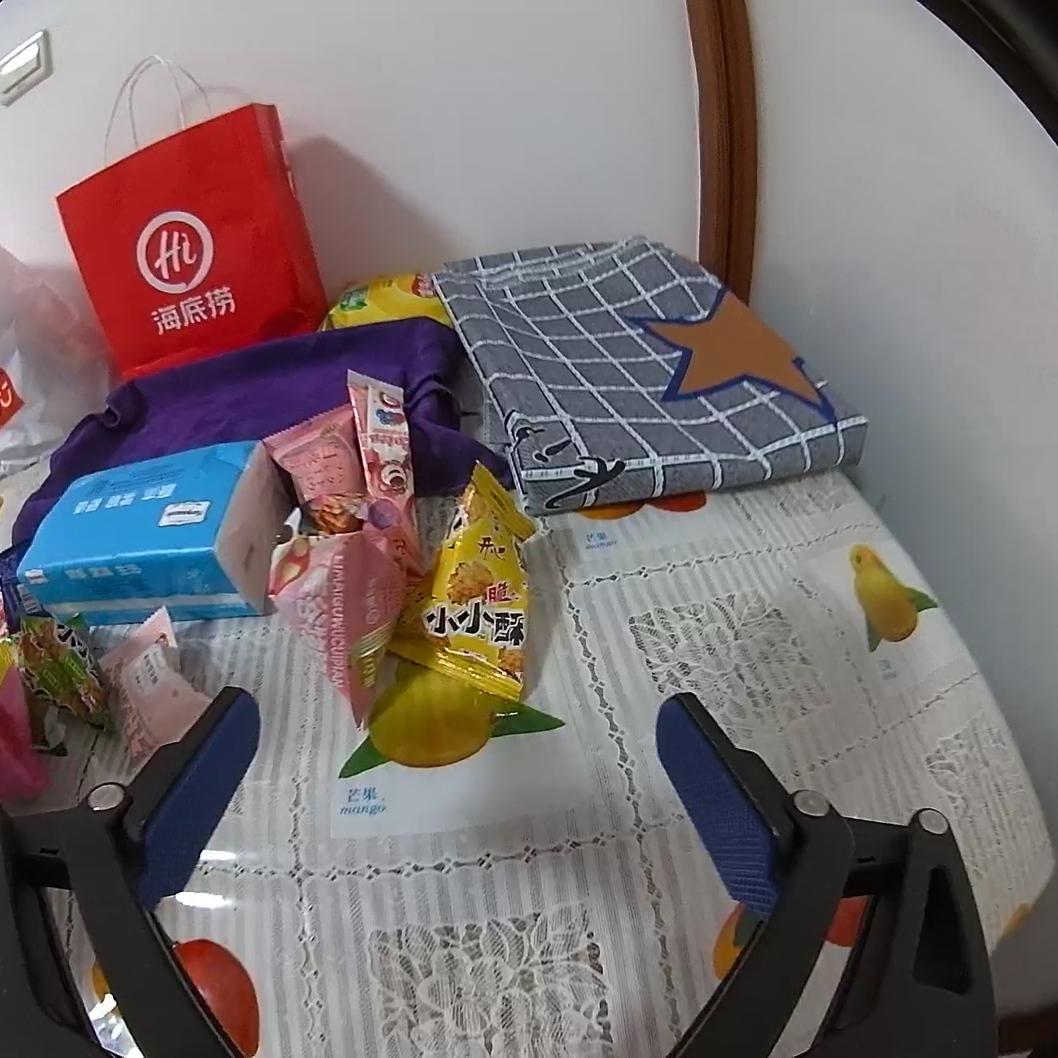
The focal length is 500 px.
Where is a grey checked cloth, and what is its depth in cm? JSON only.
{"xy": [561, 351], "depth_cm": 34.8}
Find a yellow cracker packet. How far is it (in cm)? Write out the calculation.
Pixel: (462, 622)
Edges: (452, 677), (514, 502)
Apparent size = sqrt((514 - 452)**2 + (677 - 502)**2) = 186 px
True size ~ 7.8 cm
Distance from the camera = focal length * true size / apparent size = 500 * 7.8 / 186 = 21.0 cm
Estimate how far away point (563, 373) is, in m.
0.320
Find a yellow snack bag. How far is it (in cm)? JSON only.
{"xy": [408, 295], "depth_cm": 44.5}
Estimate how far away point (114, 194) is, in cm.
28.9
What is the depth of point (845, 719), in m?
0.161
